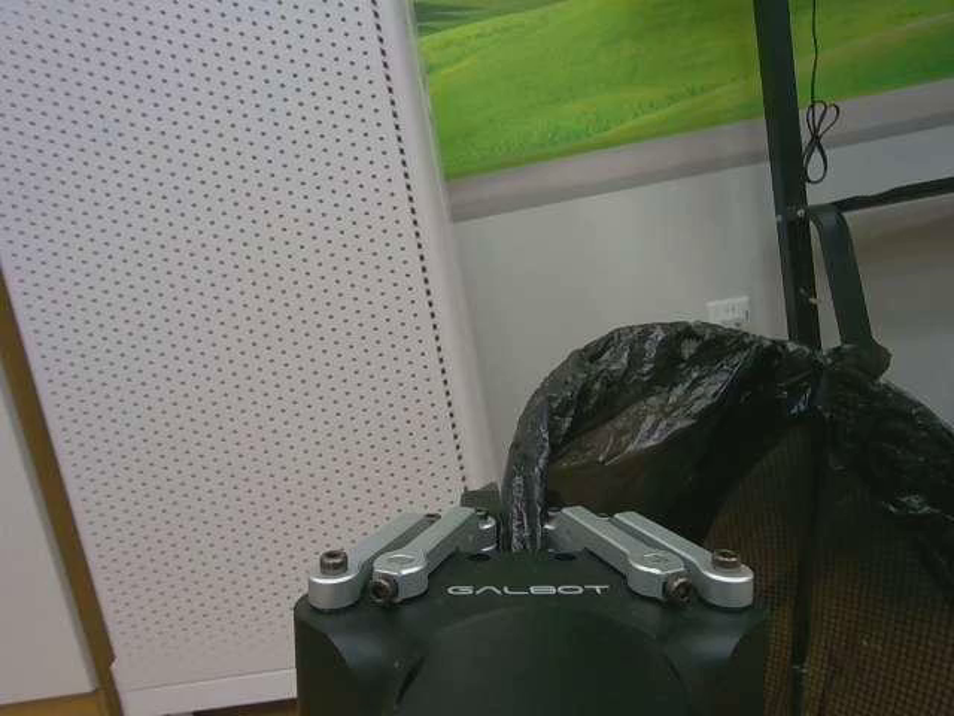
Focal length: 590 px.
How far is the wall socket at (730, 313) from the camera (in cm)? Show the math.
Real size ~ 8.1 cm
Opposite edges: (708, 313), (749, 313)
Size in pixels = 749 - 708 = 41 px
Depth = focal length * real size / size in pixels = 590 * 8.1 / 41 = 116.6 cm
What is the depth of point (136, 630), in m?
0.80
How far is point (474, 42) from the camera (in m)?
1.16
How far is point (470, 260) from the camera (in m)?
1.23
